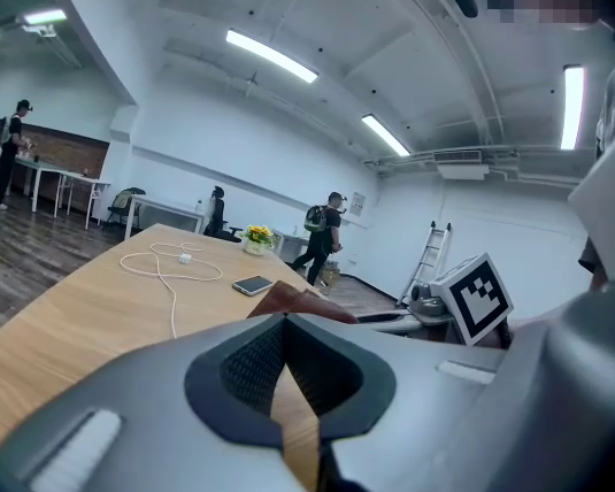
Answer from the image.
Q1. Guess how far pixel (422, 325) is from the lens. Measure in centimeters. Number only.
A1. 16.8

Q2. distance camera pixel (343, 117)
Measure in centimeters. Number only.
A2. 289.2

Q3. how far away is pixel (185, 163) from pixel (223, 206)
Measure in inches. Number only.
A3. 45.9

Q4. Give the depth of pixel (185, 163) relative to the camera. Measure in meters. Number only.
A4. 2.339

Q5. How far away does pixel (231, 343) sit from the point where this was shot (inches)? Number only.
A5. 3.1

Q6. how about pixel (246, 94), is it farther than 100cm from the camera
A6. yes

